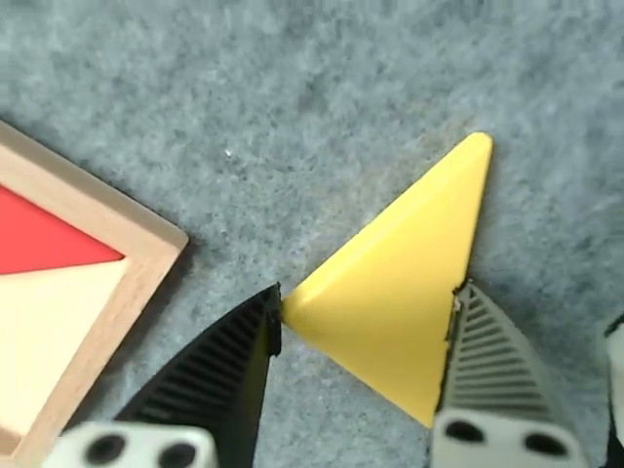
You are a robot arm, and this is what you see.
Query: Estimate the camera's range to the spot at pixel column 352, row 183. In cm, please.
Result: about 11.1 cm
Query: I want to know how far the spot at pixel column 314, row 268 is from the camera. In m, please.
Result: about 0.123 m
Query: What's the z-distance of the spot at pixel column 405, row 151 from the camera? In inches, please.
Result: about 4.2 in
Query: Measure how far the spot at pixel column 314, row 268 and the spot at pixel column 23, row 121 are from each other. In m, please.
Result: about 0.081 m
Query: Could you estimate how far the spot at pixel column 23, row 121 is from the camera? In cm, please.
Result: about 10.6 cm
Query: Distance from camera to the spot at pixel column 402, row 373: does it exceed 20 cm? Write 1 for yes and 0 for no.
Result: 0
